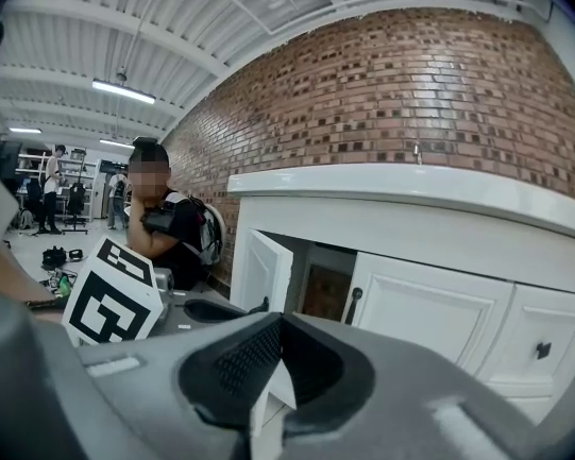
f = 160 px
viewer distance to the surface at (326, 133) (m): 0.803
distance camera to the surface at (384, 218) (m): 0.251
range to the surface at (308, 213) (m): 0.334
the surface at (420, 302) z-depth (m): 0.207
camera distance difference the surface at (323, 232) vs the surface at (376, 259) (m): 0.058
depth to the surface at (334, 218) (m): 0.302
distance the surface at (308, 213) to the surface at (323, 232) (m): 0.052
